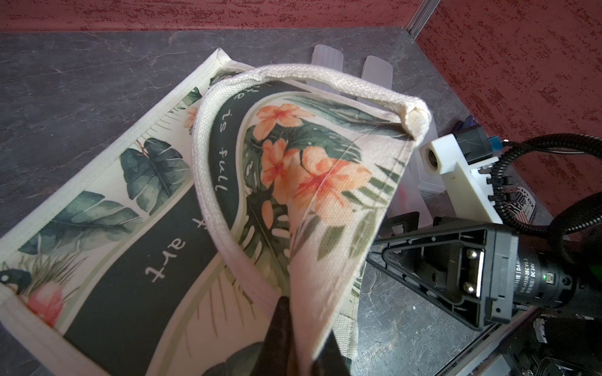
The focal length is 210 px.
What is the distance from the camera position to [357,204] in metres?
0.083

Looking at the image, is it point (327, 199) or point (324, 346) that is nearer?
point (324, 346)

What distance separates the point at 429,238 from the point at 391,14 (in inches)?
29.57

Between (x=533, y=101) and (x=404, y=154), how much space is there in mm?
699

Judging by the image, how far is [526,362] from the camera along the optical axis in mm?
323

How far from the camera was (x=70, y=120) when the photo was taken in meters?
0.322

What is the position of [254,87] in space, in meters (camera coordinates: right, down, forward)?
(-0.038, -0.079, 0.182)

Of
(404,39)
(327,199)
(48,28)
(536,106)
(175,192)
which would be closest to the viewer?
(327,199)

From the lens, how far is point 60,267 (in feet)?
0.539

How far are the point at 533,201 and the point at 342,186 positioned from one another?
0.584 meters

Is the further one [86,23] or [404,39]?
[404,39]

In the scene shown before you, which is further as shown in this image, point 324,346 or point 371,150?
point 371,150

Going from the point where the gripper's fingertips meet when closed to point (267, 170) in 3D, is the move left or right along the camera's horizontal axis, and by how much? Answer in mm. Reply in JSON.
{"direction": "left", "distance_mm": 18}

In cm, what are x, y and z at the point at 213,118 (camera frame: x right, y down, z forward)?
(-7.2, -5.4, 17.8)

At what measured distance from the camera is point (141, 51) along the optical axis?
406 millimetres

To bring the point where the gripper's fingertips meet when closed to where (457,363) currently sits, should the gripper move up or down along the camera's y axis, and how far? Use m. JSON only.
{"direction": "down", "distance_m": 0.193}

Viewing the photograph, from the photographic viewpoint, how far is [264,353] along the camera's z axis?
0.064 meters

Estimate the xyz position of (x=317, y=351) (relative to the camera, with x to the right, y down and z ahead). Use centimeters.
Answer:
(0.6, 4.7, 6.4)

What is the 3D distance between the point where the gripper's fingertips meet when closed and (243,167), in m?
0.083

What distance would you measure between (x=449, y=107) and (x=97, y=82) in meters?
0.777

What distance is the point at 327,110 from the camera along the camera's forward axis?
0.423ft

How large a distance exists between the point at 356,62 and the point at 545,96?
45.3 cm

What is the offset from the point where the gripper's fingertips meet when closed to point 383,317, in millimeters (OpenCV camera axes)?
(126, 131, 216)

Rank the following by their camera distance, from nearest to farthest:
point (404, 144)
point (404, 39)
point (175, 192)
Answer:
point (404, 144), point (175, 192), point (404, 39)

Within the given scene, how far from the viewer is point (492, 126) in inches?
23.98

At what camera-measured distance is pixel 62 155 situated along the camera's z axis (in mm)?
299

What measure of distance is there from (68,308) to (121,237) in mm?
52
